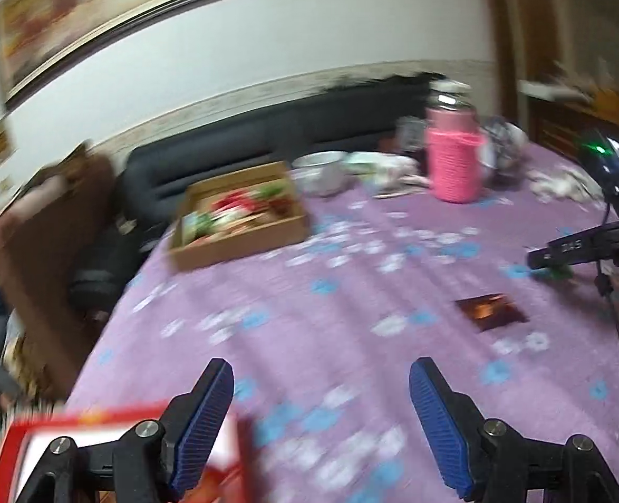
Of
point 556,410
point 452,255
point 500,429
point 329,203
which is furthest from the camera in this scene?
point 329,203

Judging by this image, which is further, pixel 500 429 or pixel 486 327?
pixel 486 327

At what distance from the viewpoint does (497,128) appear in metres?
0.475

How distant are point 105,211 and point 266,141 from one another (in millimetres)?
888

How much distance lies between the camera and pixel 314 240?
17.36 inches

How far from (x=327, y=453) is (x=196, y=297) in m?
0.252

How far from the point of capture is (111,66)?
1.348m

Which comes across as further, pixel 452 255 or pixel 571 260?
pixel 452 255

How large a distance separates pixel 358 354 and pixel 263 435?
0.105m

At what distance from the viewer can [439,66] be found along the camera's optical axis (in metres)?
1.521

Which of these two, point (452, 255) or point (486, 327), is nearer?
point (486, 327)

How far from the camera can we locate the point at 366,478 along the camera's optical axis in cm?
16.9

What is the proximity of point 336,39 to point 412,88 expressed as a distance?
473 mm

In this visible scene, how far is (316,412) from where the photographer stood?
0.223m

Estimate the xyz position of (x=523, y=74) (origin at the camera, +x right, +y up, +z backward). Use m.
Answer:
(1.028, 0.902, -1.163)

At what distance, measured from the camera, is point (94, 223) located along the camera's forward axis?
1.325m

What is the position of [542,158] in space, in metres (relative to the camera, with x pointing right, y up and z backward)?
(0.509, 0.217, -0.561)

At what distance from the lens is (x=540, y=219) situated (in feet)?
1.258

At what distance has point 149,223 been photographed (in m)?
1.409

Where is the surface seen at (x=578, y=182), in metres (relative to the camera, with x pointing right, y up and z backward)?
(0.444, 0.128, -0.394)

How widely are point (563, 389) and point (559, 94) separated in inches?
52.99

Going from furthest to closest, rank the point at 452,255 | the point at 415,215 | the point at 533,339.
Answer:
1. the point at 415,215
2. the point at 452,255
3. the point at 533,339

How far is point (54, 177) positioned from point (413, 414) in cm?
156.7
